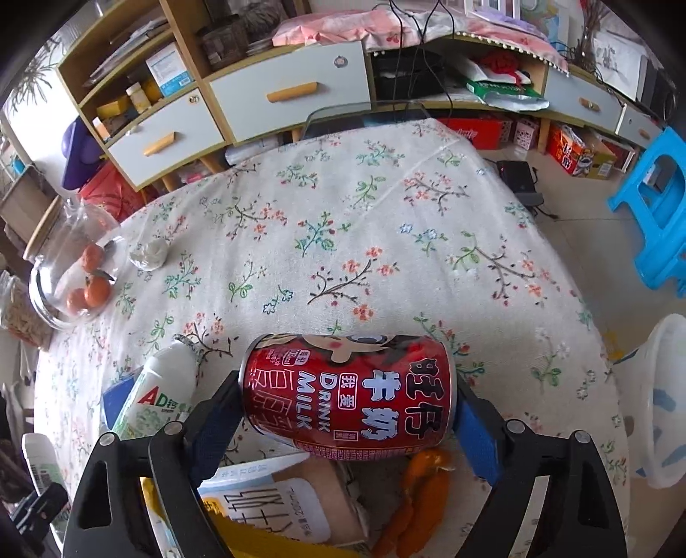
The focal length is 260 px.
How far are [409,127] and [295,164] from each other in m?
0.138

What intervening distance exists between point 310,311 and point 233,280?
0.072 meters

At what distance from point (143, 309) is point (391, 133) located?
0.313 metres

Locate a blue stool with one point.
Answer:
(656,206)

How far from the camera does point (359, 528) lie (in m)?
0.081

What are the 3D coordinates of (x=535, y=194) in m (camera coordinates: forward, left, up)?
(0.453, -0.439, 0.247)

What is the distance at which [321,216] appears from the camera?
0.670 feet

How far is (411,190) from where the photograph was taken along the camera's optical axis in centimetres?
20.2

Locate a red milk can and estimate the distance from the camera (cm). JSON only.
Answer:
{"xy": [347, 391], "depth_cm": 9.1}

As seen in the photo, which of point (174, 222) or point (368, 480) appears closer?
point (368, 480)

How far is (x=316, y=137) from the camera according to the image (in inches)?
10.48

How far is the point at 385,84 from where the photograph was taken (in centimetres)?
48.5

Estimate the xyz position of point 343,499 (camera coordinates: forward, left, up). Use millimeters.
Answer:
(87, 0, -81)

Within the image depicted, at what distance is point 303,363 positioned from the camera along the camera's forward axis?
0.098 m

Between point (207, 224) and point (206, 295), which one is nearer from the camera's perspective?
point (206, 295)

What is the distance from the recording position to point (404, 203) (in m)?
0.197

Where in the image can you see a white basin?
(660,408)

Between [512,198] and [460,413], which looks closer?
[460,413]

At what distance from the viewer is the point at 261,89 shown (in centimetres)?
45.2

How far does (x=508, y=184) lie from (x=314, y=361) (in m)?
0.604
